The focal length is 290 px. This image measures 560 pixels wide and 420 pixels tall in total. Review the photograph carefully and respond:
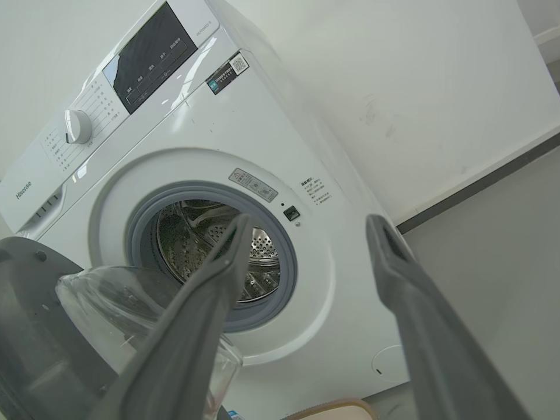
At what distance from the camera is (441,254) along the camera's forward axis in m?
0.885

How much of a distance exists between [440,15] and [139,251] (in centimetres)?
103.7

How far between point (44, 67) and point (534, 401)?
5.563ft

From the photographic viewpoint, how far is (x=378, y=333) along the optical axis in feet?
1.858

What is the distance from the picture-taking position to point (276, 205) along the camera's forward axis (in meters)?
0.508

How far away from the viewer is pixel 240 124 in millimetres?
443

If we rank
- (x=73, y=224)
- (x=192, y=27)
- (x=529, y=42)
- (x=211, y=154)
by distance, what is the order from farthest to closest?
(x=529, y=42) → (x=73, y=224) → (x=211, y=154) → (x=192, y=27)

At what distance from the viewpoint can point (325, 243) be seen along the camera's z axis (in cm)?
51.8

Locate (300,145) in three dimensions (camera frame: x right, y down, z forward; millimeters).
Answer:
(31, -98, 440)

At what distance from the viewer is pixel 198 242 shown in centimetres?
99.8

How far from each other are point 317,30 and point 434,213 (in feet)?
2.471

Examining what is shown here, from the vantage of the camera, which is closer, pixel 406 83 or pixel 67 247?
pixel 67 247

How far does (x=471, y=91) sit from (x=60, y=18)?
1417 mm

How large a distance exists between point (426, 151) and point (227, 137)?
0.787 meters

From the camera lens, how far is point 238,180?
501mm

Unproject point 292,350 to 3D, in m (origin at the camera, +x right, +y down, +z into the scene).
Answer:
(0.026, 0.300, 0.617)

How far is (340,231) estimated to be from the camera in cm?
48.7

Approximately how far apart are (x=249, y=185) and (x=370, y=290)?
291 millimetres

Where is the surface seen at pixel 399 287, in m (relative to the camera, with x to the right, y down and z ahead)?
(0.036, 0.023, 0.084)

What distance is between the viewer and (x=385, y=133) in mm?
972

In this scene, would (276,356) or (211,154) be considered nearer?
(211,154)

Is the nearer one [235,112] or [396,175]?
[235,112]

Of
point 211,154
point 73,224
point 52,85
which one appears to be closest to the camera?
point 211,154
